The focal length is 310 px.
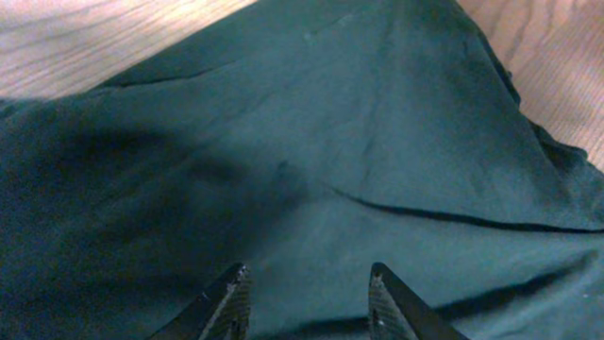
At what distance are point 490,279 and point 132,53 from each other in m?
0.263

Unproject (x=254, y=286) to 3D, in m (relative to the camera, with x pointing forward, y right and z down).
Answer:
(0.162, -0.026, 0.061)

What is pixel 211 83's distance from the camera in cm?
19.1

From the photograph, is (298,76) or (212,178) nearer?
(212,178)

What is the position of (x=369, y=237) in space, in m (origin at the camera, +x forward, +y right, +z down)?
(0.184, 0.039, 0.040)

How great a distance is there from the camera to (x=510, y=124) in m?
0.233

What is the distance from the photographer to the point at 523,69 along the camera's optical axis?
0.255 metres

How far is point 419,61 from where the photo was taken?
232mm

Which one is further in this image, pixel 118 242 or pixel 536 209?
pixel 536 209

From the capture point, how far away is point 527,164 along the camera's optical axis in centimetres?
22.5

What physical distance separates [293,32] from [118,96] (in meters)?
0.120

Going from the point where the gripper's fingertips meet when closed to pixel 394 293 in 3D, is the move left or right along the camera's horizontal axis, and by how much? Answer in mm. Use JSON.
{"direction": "right", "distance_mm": 22}

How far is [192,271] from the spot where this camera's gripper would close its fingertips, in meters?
0.086

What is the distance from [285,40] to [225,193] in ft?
0.376

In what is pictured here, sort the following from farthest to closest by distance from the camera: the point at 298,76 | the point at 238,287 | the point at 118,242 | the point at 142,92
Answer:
the point at 298,76 > the point at 142,92 > the point at 118,242 > the point at 238,287

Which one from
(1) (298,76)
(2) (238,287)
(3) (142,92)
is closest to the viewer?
(2) (238,287)

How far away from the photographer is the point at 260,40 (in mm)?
208

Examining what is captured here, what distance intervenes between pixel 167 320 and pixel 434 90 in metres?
0.225

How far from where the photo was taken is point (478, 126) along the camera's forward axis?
0.742 ft

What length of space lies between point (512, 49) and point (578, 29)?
90 millimetres

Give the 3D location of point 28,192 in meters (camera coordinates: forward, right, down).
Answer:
(0.152, -0.138, 0.011)

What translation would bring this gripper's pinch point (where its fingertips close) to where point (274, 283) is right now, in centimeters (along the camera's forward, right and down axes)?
(6.9, -1.5, 2.7)

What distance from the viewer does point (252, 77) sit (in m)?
0.198

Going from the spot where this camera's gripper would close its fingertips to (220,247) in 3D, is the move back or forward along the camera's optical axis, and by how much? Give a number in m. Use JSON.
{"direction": "forward", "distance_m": 0.069}

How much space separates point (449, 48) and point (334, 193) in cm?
15.8

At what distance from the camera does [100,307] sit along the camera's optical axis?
14.5 cm

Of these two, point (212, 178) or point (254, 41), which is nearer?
point (212, 178)
